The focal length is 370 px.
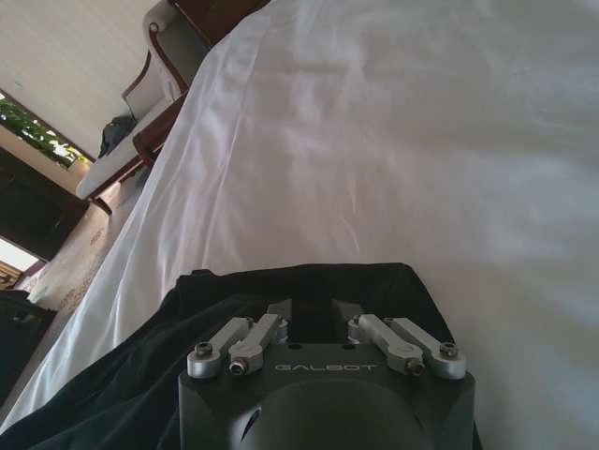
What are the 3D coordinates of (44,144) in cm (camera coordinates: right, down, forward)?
(-311.8, -103.4, 450.9)

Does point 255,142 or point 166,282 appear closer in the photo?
point 166,282

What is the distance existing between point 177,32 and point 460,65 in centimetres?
276.9

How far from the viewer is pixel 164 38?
247.5 centimetres

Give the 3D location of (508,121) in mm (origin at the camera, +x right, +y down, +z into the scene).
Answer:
(149, -75, 254)

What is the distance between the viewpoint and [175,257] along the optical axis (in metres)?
0.451

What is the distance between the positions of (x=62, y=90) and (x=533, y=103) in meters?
4.204

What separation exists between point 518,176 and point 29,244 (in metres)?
4.906

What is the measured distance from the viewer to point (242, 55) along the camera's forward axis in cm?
86.3

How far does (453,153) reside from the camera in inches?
10.53

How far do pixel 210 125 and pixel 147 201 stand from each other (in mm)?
191

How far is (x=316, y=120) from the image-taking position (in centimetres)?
42.9

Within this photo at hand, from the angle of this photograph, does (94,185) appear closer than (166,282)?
No

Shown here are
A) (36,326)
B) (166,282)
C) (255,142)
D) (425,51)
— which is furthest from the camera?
(36,326)

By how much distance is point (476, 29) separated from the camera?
33.3 centimetres

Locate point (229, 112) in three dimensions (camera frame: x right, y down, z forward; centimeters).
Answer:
(-11.6, -20.6, 64.9)

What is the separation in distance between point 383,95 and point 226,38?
104.6 centimetres

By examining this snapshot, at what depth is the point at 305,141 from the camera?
418mm

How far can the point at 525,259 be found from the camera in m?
0.197

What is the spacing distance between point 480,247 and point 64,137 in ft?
14.914

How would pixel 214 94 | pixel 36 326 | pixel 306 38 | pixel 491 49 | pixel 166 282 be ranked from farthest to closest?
pixel 36 326 → pixel 214 94 → pixel 306 38 → pixel 166 282 → pixel 491 49

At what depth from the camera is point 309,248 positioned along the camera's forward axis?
31.4 cm

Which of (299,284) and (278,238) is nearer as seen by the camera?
(299,284)
